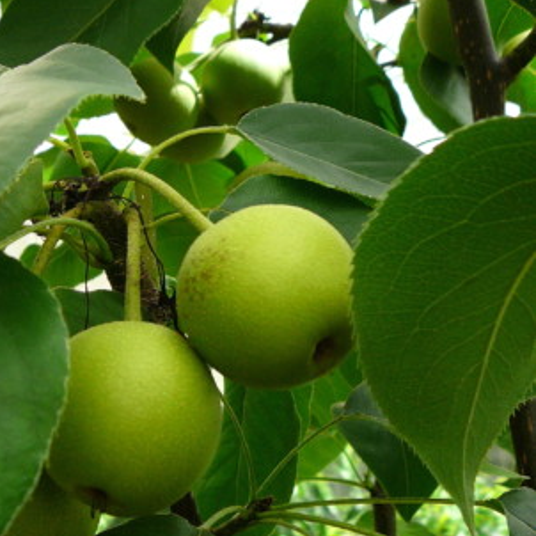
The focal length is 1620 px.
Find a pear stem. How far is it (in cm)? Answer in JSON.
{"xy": [134, 267], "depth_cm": 47.1}
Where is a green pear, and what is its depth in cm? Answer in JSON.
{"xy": [134, 419], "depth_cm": 40.9}
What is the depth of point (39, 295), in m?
0.38
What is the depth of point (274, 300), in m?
0.42
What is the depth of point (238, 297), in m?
0.42
